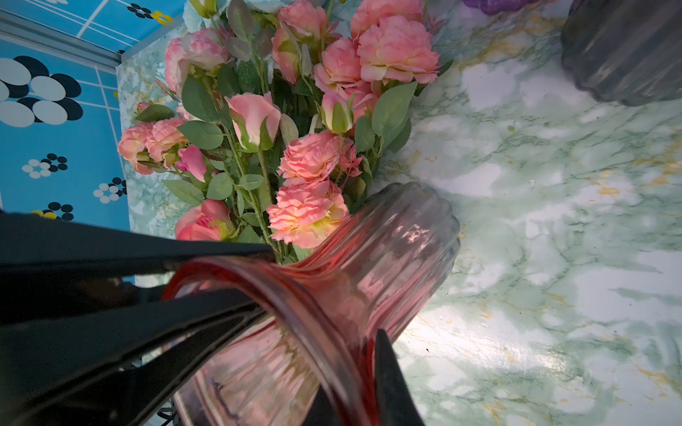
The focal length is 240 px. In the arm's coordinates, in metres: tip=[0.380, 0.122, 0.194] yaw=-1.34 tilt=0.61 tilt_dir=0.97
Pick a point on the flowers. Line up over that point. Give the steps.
Flowers: at (310, 165)
Where the gripper would land: (427, 253)
Error right in the image ≈ -0.087 m
Error up in the image ≈ 0.083 m
Image right, in the arm's axes = (cos(yaw), sin(yaw)) = (cos(-1.34), sin(-1.34)) = (0.229, -0.973)
Image up, in the arm's axes = (-sin(yaw), cos(yaw)) = (0.973, 0.229)
Move = error right × image right + error up × image up = -0.087 × (0.229, -0.973) + 0.083 × (0.973, 0.229) = (0.061, 0.104) m
Target = tip + move = (0.380, 0.122) + (0.061, 0.104) = (0.441, 0.226) m
Distance to move = √(0.061² + 0.104²) = 0.121 m
Lined up to begin with (within 0.02 m)? 0.121 ≥ 0.02, so no
